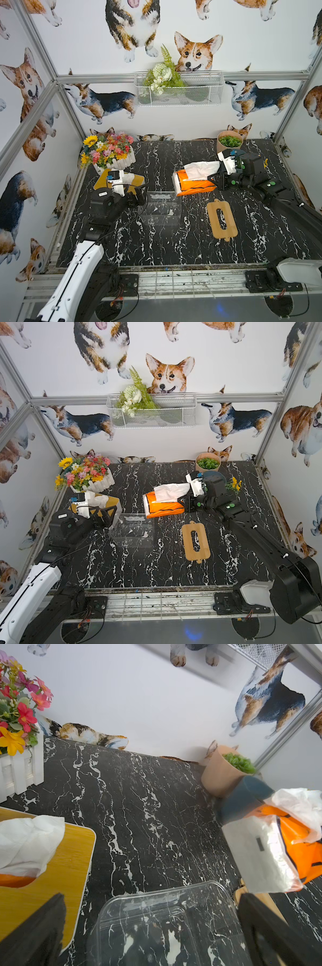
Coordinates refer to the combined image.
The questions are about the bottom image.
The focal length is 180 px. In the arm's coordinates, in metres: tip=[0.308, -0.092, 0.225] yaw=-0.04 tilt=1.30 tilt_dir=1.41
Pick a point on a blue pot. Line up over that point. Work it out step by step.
Blue pot: at (246, 800)
Spot straight below the gripper: (87, 961)
Offset right in the image ≈ 0.308 m
Offset up in the image ≈ 0.308 m
Image right, in the arm's axes = (cos(yaw), sin(yaw)) = (cos(-0.04), sin(-0.04)) = (0.999, -0.040)
Image up, in the arm's axes = (-sin(yaw), cos(yaw)) = (0.040, 0.999)
Move = offset right × image right + offset up × image up = 0.308 × (0.999, -0.040) + 0.308 × (0.040, 0.999) = (0.320, 0.295) m
Target = tip + move = (0.308, -0.092) + (0.320, 0.295) = (0.628, 0.203) m
Distance to move = √(0.320² + 0.295²) = 0.435 m
Lined up already (within 0.02 m)? 0.435 ≥ 0.02, so no
